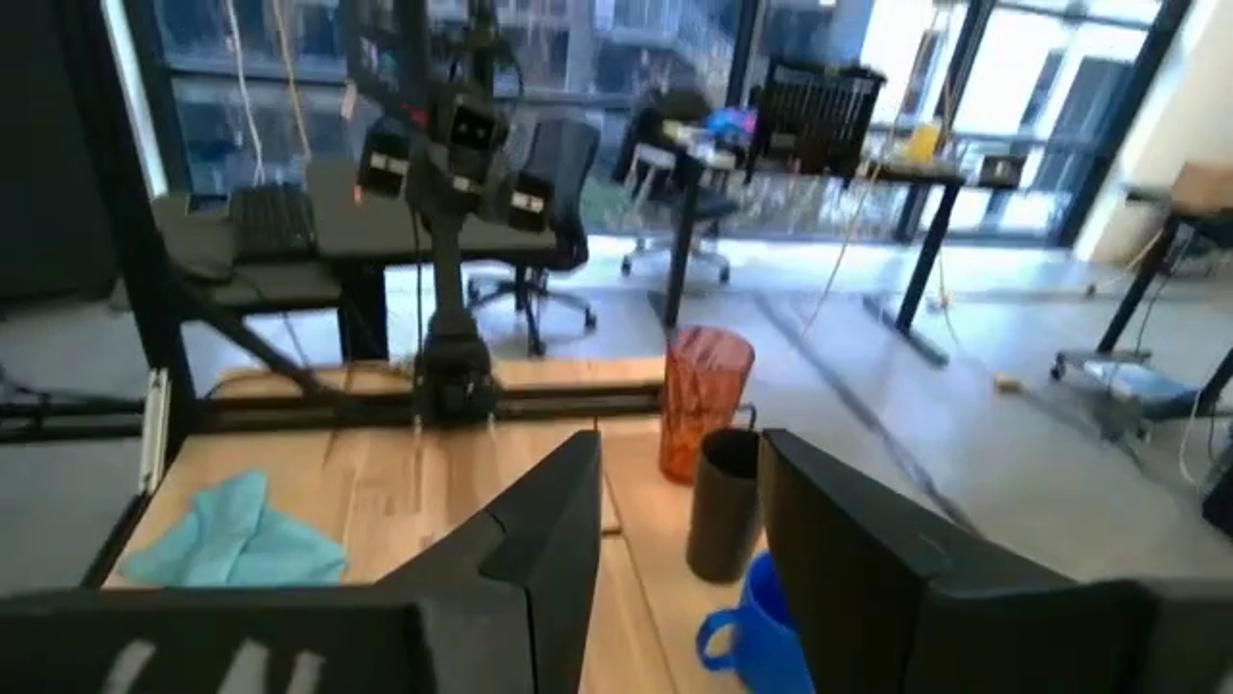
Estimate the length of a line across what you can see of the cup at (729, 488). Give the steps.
True size: about 13.9 cm
Opposite edges: (717, 583), (737, 428)
Apparent size = sqrt((737 - 717)^2 + (583 - 428)^2) = 156 px
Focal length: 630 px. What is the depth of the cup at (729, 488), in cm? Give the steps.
Distance from the camera = focal length * true size / apparent size = 630 * 13.9 / 156 = 56.1 cm
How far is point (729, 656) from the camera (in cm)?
48.8
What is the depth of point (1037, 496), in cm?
233.8
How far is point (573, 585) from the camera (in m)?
0.079
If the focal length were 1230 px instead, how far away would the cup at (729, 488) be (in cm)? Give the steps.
Distance from the camera = focal length * true size / apparent size = 1230 * 13.9 / 156 = 109.6 cm
